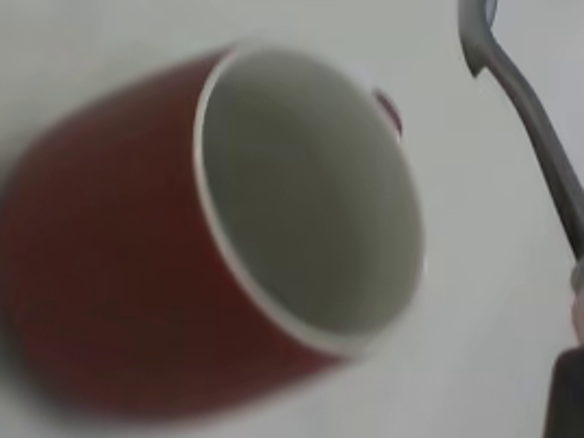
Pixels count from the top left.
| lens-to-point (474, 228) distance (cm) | 51.6 |
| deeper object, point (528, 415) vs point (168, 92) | point (528, 415) |
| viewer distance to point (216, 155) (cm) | 35.0 |
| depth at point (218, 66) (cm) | 30.1 |
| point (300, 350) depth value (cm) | 30.0 |
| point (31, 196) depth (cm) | 33.1 |
